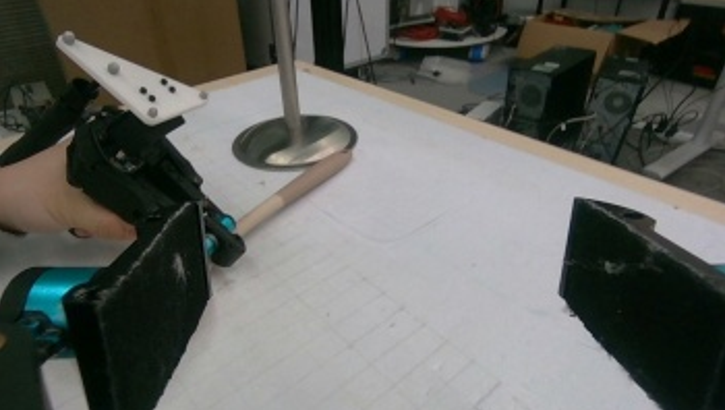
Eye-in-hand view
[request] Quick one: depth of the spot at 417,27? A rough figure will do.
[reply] Roughly 298 centimeters.
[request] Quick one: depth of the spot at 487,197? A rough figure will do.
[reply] Roughly 42 centimeters.
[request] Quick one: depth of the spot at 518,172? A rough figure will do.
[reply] Roughly 46 centimeters.
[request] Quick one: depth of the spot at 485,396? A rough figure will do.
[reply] Roughly 25 centimeters.
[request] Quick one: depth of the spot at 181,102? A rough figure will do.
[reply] Roughly 29 centimeters.
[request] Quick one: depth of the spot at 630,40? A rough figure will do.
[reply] Roughly 221 centimeters.
